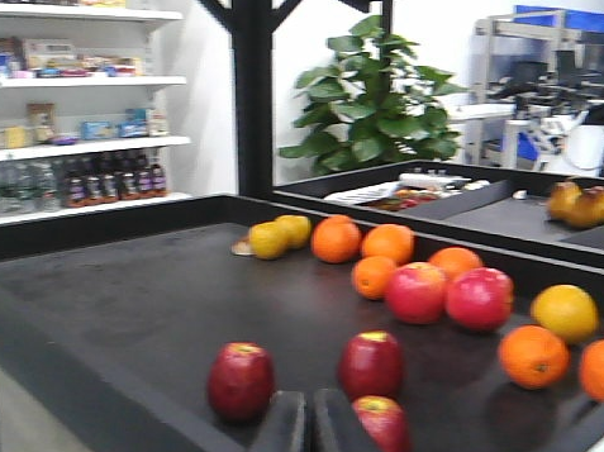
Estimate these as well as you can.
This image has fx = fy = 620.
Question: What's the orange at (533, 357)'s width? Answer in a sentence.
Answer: My estimate is 2.8 in.

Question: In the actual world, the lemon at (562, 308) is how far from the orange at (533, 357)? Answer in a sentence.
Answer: I'd say 5.7 in.

